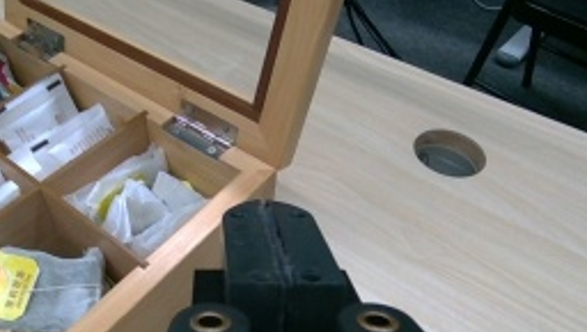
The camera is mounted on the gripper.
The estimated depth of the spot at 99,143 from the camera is 0.244 m.
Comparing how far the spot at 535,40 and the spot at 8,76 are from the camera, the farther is the spot at 535,40.
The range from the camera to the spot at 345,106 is 0.409 m.
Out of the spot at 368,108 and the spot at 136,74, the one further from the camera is the spot at 368,108.
